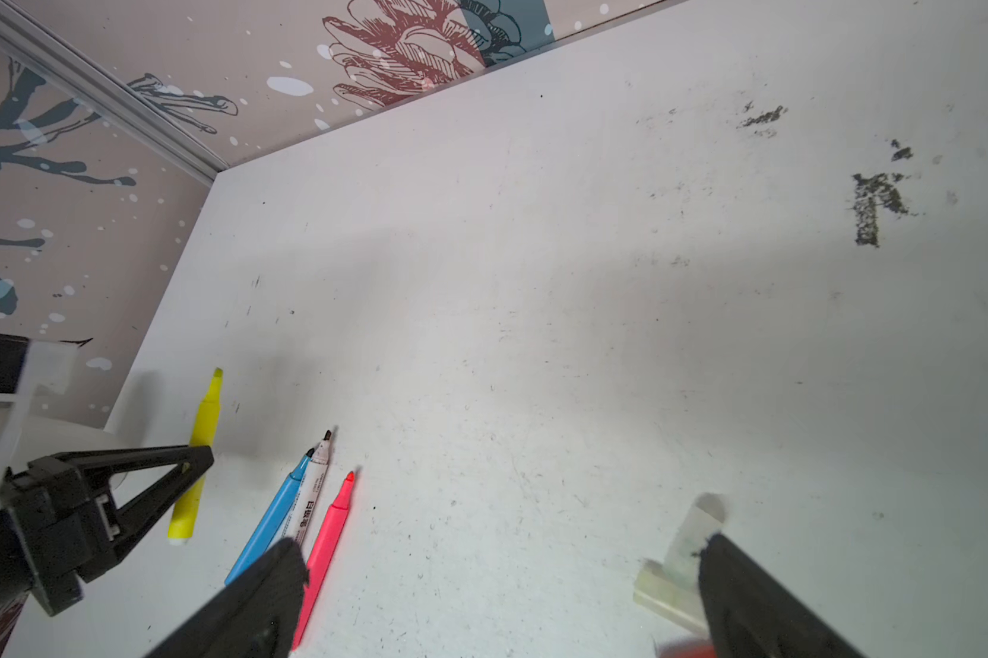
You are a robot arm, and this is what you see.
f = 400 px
[request] What about the pink pen seen at (339,509), within 60 cm of the jaw tips? True or false?
[reply] True
[request] In the direction the gripper is pointing, how far off is the yellow pen seen at (185,512)?
[reply] Approx. 14.6 cm
[request] Moving forward 40 cm along where it's aimed, does the hand stay short of the blue pen seen at (288,492)? True or false?
[reply] False
[request] left/right distance from the fingertips to the blue pen seen at (288,492)
[reply] 18.2 cm to the left
[request] Measure the sideways offset of the yellow pen seen at (185,512) from the jaws.
[reply] 23.8 cm to the left
